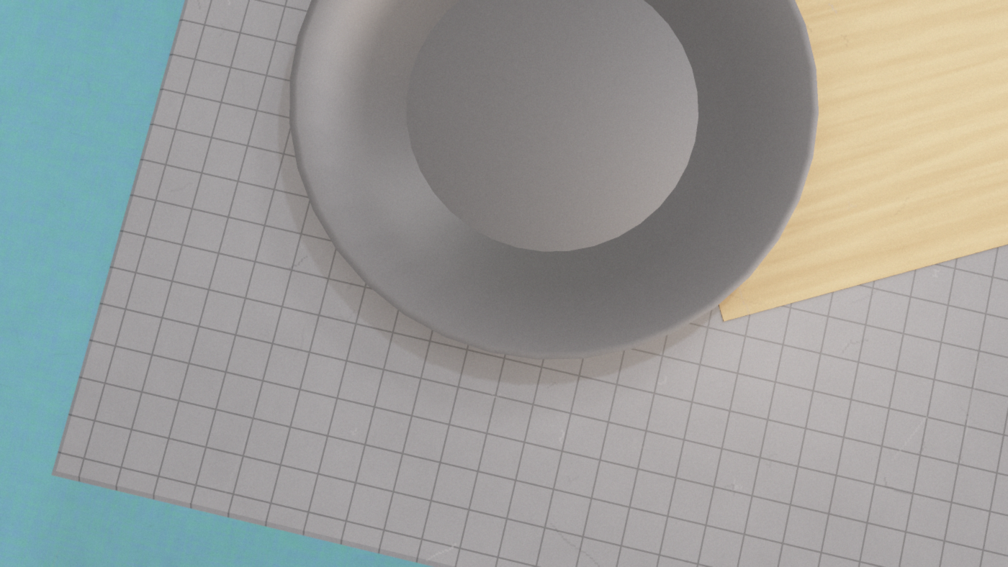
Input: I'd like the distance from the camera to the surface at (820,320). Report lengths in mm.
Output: 498mm
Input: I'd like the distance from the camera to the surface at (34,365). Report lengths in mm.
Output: 1317mm
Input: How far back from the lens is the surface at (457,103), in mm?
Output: 506mm
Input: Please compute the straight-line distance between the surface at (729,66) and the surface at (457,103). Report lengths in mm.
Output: 105mm
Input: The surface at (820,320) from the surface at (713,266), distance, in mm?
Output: 49mm
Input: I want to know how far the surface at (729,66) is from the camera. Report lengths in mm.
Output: 502mm
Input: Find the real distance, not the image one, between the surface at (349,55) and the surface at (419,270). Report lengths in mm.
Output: 87mm
